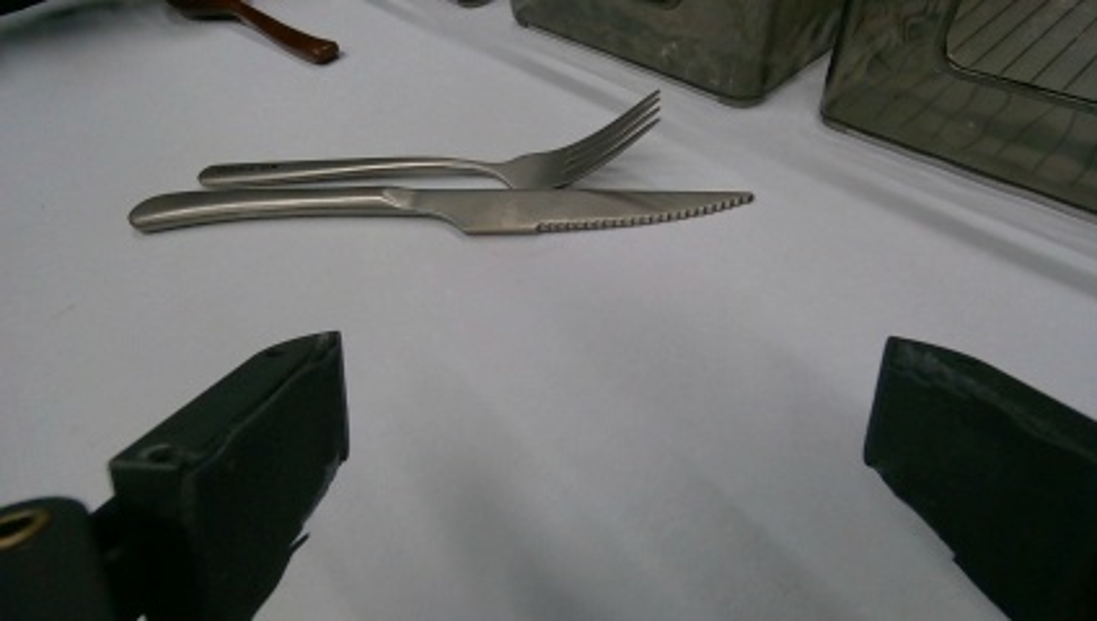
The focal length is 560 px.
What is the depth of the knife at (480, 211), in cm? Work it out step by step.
Real size ≈ 21.7 cm
Endpoints: (135, 208), (710, 213)
Size in pixels = sqrt((710 - 135)^2 + (213 - 208)^2) = 575 px
Distance = focal length * real size / size in pixels = 560 * 21.7 / 575 = 21.1 cm
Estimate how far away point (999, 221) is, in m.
0.17
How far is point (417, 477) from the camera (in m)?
0.14
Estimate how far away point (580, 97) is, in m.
0.24
